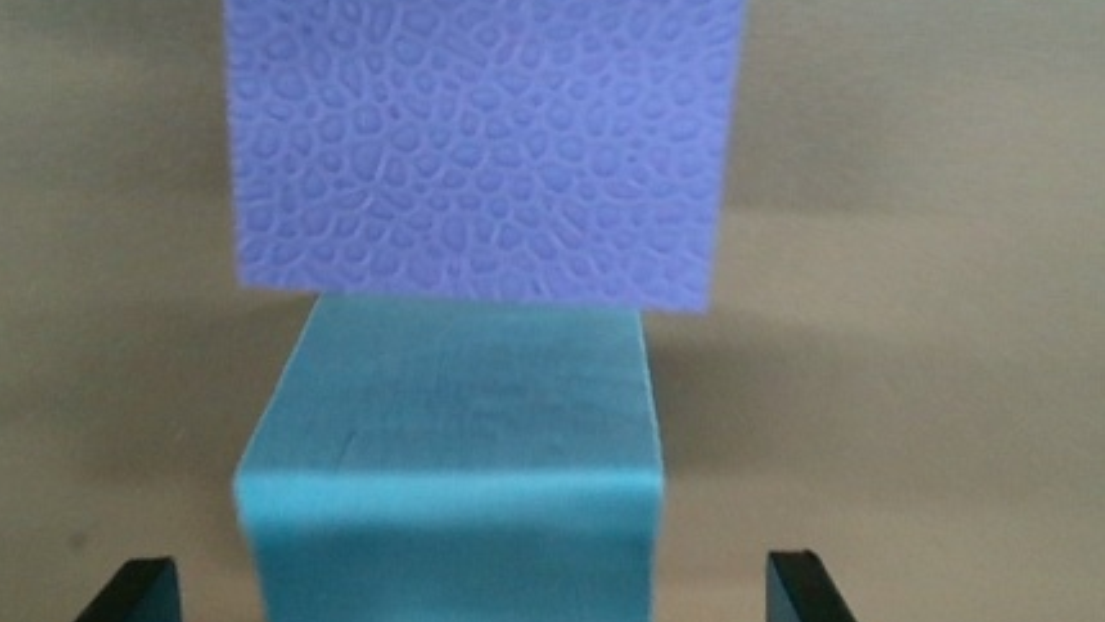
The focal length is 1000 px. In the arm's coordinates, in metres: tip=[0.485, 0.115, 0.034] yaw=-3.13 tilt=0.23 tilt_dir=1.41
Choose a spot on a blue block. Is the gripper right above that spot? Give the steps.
Blue block: at (458, 559)
Going straight down, the gripper lands at: (475, 574)
Error right in the picture ≈ 0.000 m
Error up in the picture ≈ 0.021 m
Picture right, in the arm's axes = (cos(yaw), sin(yaw)) = (cos(-3.13), sin(-3.13)) = (-1.000, -0.012)
Picture up, in the arm's axes = (-sin(yaw), cos(yaw)) = (0.012, -1.000)
Move = error right × picture right + error up × picture up = 0.000 × (-1.000, -0.012) + 0.021 × (0.012, -1.000) = (0.000, -0.021) m
Goal = tip + move = (0.485, 0.115) + (0.000, -0.021) = (0.485, 0.094) m
Length of the move = √(0.000² + (-0.021)²) = 0.021 m
Lined up (within 0.02 m)? 0.021 ≥ 0.02, so no
